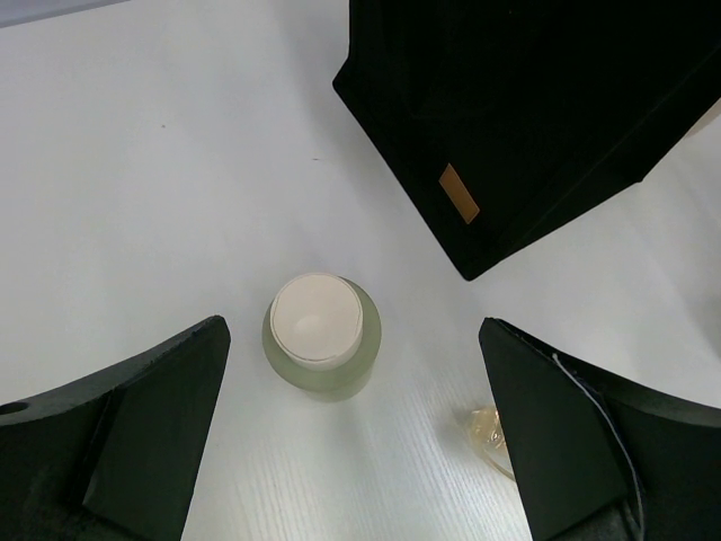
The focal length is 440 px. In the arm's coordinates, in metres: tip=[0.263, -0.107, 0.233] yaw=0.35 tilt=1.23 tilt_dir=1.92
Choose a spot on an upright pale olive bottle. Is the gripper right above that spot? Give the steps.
Upright pale olive bottle: pixel (321, 334)
Spot straight below the gripper: (355, 374)
Gap right in the image ≈ -0.018 m
Gap up in the image ≈ 0.016 m
Image right, in the arm's axes = (cos(yaw), sin(yaw)) = (cos(0.35), sin(0.35)) = (0.939, 0.343)
Image up, in the arm's axes = (-sin(yaw), cos(yaw)) = (-0.343, 0.939)
Move = gap right × image right + gap up × image up = -0.018 × (0.939, 0.343) + 0.016 × (-0.343, 0.939) = (-0.022, 0.009) m
Goal = tip + move = (0.263, -0.107) + (-0.022, 0.009) = (0.241, -0.098) m
Length of the move = √((-0.022)² + 0.009²) = 0.024 m
Lined up (within 0.02 m)? 0.024 ≥ 0.02, so no
